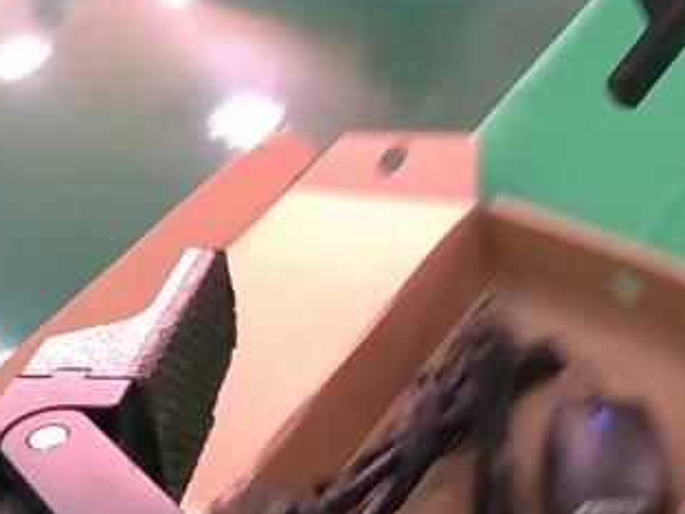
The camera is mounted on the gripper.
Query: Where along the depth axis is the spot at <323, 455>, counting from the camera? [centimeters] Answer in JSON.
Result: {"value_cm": 51.0}
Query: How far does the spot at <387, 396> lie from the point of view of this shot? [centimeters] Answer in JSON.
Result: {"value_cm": 54.4}
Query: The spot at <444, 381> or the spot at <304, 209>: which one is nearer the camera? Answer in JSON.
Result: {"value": "spot at <444, 381>"}
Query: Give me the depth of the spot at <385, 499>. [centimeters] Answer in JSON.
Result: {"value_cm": 47.6}
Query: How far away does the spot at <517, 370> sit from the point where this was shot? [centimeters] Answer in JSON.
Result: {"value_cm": 52.5}
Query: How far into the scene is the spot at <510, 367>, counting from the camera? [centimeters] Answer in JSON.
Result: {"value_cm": 52.2}
